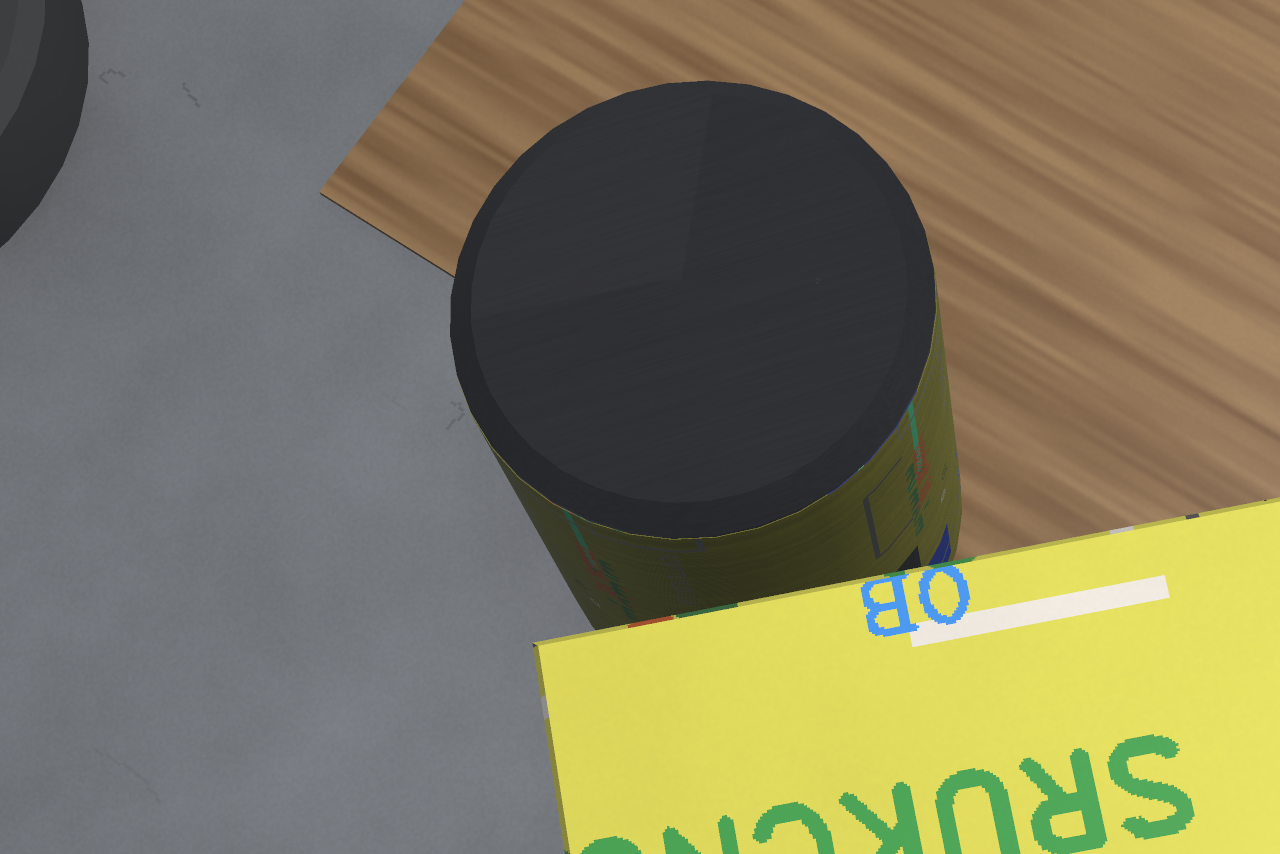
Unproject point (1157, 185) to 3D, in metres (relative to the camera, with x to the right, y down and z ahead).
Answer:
(0.097, -0.045, 0.572)

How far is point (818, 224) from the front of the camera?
1.506ft

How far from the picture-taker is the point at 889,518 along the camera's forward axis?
0.481 m

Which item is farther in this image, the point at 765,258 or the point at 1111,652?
the point at 765,258

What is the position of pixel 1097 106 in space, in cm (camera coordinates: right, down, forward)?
(8.7, -6.1, 57.9)

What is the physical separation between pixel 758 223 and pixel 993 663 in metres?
0.098

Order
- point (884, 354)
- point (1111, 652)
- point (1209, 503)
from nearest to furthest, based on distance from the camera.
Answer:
1. point (1111, 652)
2. point (884, 354)
3. point (1209, 503)

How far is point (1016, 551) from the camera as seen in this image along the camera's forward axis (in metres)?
0.392

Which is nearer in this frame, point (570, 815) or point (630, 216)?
point (570, 815)

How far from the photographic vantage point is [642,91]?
47.4 cm

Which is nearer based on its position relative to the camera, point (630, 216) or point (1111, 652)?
point (1111, 652)

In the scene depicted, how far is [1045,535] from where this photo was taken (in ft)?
1.812

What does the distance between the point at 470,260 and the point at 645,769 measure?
0.107 m

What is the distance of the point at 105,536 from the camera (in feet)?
1.900

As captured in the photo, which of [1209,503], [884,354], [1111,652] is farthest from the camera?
[1209,503]

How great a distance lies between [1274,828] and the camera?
1.233 feet

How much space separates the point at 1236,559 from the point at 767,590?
0.353 ft

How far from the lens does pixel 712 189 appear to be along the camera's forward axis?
46.3cm

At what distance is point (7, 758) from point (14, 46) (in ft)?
0.439

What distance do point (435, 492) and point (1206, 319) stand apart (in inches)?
5.76

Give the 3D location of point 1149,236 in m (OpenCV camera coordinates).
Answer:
(0.095, -0.035, 0.569)

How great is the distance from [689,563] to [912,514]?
47 millimetres

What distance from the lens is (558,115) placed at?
1.947ft
